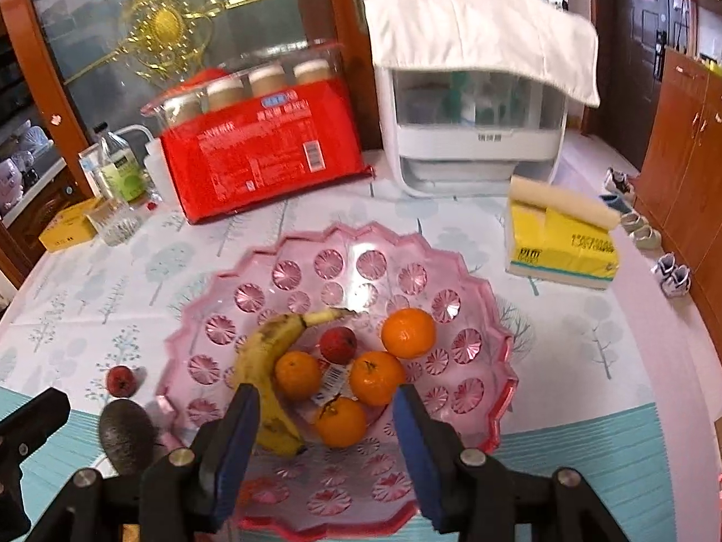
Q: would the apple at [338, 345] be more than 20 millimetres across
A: Yes.
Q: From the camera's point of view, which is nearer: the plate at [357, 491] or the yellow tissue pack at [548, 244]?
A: The plate.
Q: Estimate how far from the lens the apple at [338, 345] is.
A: 289 millimetres.
